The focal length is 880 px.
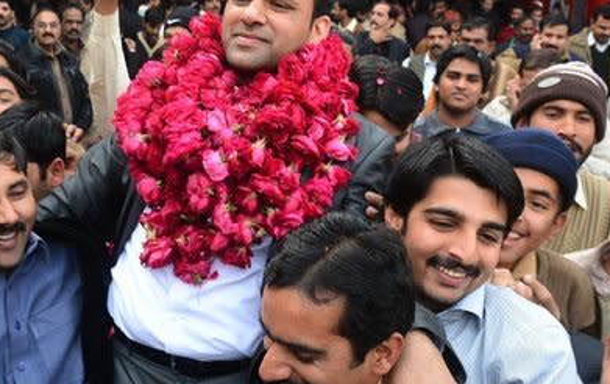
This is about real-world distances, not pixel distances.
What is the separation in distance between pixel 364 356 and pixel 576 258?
1.43 m

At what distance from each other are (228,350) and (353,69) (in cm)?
167

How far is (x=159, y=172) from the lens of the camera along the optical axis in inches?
84.6

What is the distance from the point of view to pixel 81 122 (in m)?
6.06

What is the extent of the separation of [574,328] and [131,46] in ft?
20.9

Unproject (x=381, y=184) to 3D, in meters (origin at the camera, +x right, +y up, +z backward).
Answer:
(0.19, 0.02, -2.29)

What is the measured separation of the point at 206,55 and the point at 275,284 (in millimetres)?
897

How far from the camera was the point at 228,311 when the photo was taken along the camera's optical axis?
2.10 meters

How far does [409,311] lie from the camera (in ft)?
5.32

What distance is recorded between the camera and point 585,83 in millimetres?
3378

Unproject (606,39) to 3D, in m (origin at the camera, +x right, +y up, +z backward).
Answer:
(2.85, 1.45, -8.88)

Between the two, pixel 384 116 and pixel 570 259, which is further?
pixel 384 116

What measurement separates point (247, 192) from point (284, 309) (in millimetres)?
564

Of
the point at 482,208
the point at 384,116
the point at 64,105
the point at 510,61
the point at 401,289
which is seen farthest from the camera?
the point at 510,61

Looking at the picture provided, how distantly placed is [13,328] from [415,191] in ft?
3.38

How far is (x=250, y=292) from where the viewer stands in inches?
83.4

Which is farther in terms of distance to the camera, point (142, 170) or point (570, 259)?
point (570, 259)

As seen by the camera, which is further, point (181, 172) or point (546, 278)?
point (546, 278)

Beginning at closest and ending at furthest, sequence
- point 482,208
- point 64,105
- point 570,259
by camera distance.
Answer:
point 482,208 < point 570,259 < point 64,105

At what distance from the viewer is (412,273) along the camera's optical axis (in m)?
1.80

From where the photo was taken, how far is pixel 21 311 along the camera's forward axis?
214 cm

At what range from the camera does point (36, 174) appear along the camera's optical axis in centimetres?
266

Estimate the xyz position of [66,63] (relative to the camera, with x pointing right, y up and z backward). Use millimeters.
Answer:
(-1783, 966, -6427)
